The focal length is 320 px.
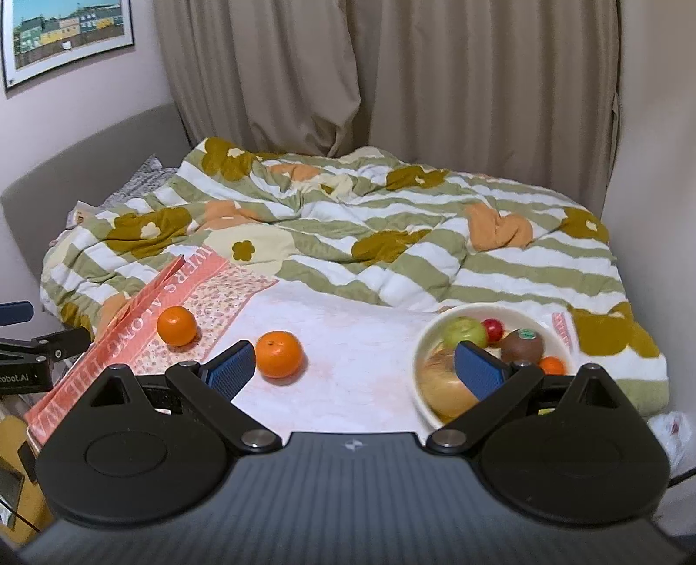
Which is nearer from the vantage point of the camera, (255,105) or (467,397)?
(467,397)

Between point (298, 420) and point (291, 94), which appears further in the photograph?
point (291, 94)

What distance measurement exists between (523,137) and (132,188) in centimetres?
172.5

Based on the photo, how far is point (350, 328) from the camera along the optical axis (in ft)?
1.386

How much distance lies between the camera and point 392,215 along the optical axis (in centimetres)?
97.8

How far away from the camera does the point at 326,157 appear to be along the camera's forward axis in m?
1.462

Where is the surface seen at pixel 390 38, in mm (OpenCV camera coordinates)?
(154, -924, 1069)

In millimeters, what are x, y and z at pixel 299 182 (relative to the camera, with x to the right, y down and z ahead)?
(-191, -306, 1137)

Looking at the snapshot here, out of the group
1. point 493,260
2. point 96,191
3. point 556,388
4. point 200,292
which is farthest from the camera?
point 96,191

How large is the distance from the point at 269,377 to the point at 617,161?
1374mm

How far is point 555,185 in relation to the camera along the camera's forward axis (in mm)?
1257

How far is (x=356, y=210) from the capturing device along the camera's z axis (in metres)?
1.022

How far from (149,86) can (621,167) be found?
2210 millimetres

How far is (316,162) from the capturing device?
1336mm

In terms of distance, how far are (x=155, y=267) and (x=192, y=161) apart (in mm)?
507

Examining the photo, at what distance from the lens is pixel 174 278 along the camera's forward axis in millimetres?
514

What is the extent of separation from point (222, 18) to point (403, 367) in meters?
1.648

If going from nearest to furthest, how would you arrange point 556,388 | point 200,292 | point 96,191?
point 556,388 → point 200,292 → point 96,191

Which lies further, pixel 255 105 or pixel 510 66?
pixel 255 105

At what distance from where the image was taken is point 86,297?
780 millimetres

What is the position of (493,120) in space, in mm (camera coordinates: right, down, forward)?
(586, -612, 1164)

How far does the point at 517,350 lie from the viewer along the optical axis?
322 mm

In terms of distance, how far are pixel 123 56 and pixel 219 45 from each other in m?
0.527
